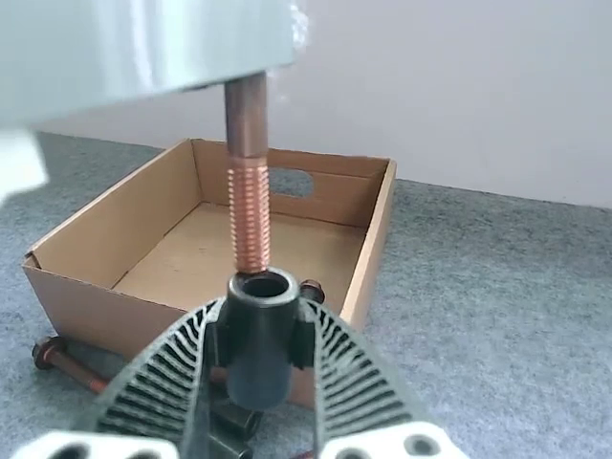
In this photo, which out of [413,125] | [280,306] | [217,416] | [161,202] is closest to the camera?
[280,306]

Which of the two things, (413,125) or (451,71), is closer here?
(451,71)

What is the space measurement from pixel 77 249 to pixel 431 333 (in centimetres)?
23.1

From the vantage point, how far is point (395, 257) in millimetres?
343

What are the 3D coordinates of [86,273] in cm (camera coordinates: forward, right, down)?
(28.6, -13.9, 3.3)

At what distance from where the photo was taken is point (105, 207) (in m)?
0.296

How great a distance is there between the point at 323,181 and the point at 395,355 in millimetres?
162

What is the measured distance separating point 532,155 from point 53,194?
464mm

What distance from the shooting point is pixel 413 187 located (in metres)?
0.437

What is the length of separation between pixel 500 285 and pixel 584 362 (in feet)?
0.239

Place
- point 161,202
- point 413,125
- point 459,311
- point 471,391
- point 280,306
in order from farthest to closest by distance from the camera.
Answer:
point 413,125, point 161,202, point 459,311, point 471,391, point 280,306

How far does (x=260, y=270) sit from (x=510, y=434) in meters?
0.184

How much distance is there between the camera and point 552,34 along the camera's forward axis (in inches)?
13.52

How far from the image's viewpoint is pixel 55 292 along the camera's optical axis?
0.243 metres

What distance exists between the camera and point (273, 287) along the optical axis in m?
0.116

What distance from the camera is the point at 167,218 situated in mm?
370

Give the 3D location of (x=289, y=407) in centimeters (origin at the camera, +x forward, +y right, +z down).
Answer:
(23.5, -0.5, 10.0)

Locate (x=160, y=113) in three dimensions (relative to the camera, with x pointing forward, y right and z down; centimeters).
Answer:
(50.7, -16.1, -12.7)

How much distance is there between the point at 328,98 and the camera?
432mm

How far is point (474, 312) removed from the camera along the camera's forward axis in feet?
0.958

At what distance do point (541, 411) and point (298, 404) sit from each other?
0.421ft

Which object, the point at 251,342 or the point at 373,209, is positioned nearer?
the point at 251,342

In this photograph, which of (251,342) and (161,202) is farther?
(161,202)
